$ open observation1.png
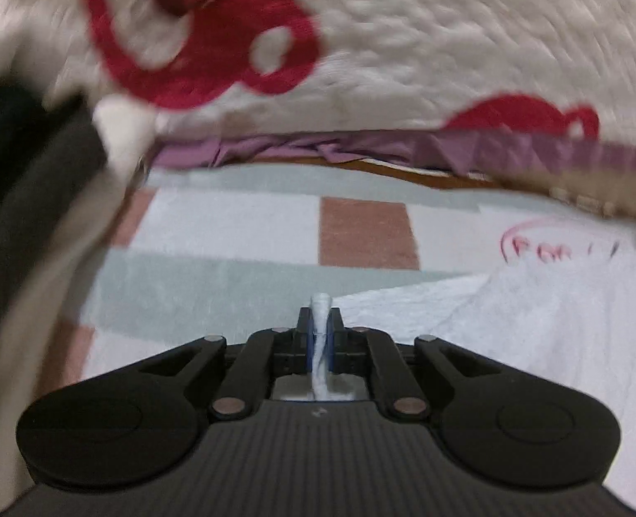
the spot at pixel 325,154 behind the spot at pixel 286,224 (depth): 4.4 centimetres
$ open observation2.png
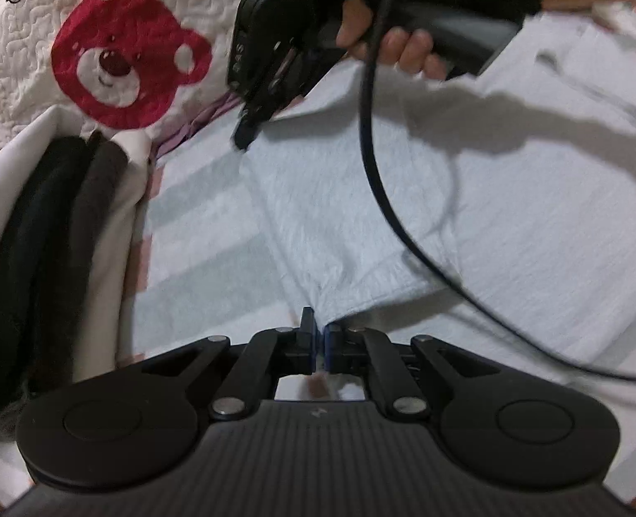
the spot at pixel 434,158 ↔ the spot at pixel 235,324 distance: 19.1 centimetres
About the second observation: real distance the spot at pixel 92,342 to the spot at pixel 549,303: 32.8 centimetres
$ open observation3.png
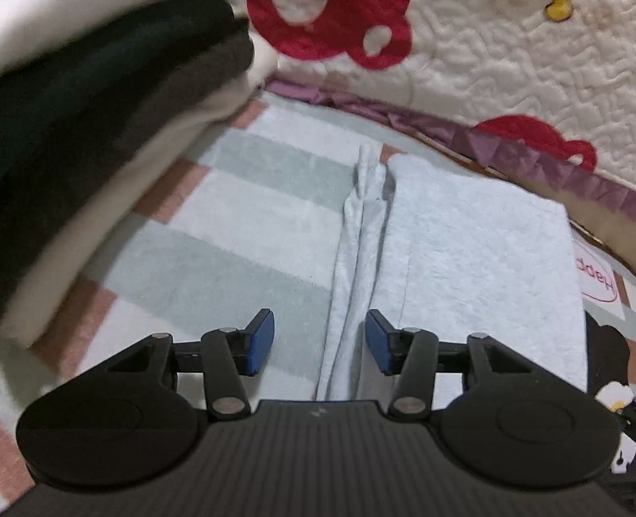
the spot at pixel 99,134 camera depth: 13.1 centimetres
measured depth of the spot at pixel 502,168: 34.1 centimetres
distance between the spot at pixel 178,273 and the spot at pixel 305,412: 18.7 centimetres
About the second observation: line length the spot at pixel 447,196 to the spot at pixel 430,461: 18.5 centimetres
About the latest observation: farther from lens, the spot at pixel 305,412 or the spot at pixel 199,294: the spot at pixel 199,294
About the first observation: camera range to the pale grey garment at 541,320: 16.7 centimetres
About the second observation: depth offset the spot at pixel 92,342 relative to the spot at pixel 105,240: -5.7 centimetres
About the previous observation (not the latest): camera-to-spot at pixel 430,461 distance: 4.6 centimetres
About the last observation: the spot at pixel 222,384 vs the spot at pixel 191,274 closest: the spot at pixel 222,384
